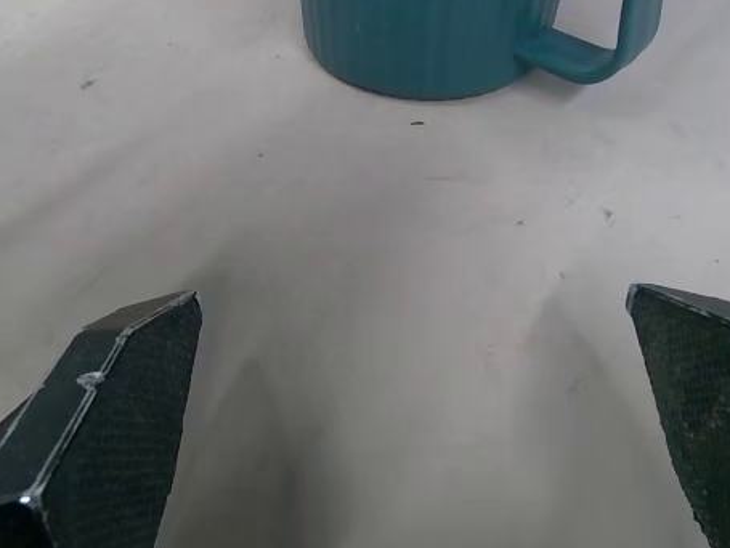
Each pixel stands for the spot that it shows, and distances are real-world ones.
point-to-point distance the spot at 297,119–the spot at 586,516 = 11.0 centimeters
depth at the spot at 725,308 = 8.3 centimeters
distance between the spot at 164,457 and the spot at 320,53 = 12.1 centimeters
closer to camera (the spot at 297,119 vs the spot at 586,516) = the spot at 586,516
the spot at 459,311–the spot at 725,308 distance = 4.7 centimeters
